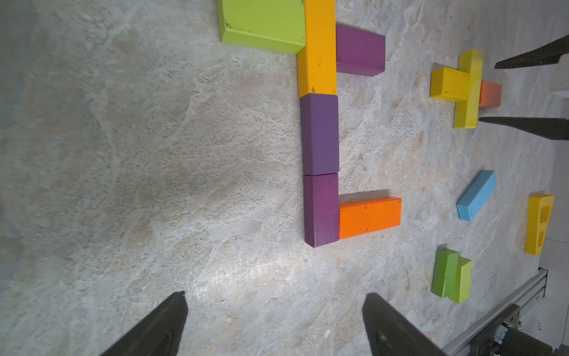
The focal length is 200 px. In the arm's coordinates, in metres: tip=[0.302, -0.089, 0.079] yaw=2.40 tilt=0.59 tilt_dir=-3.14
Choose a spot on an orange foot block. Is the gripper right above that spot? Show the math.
Orange foot block: at (370, 215)
Going straight down, the gripper lands at: (239, 250)
Gap right in the image: about 0.127 m
Gap up in the image: about 0.016 m
Image right, in the arm's axes = (cos(yaw), sin(yaw)) = (cos(2.40), sin(2.40)) = (-0.737, 0.675)
Image up, in the arm's axes = (-sin(yaw), cos(yaw)) = (-0.675, -0.737)
Move = gap right * image right + gap up * image up = 0.127 * (-0.737, 0.675) + 0.016 * (-0.675, -0.737) = (-0.104, 0.074) m
Target = tip + move = (0.302, -0.089) + (-0.104, 0.074) = (0.198, -0.015) m
Distance to move = sqrt((-0.104)^2 + 0.074^2) = 0.128 m
Lined up (within 0.02 m)? 0.128 >= 0.02, so no
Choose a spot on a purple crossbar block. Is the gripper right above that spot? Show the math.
Purple crossbar block: at (319, 105)
Going straight down, the gripper lands at: (239, 250)
Gap right in the image: about 0.060 m
Gap up in the image: about 0.104 m
Image right, in the arm's axes = (cos(yaw), sin(yaw)) = (cos(2.40), sin(2.40)) = (-0.737, 0.675)
Image up, in the arm's axes = (-sin(yaw), cos(yaw)) = (-0.675, -0.737)
Move = gap right * image right + gap up * image up = 0.060 * (-0.737, 0.675) + 0.104 * (-0.675, -0.737) = (-0.114, -0.036) m
Target = tip + move = (0.302, -0.089) + (-0.114, -0.036) = (0.188, -0.125) m
Distance to move = sqrt((-0.114)^2 + (-0.036)^2) = 0.120 m
Lined up (within 0.02 m)? 0.120 >= 0.02, so no
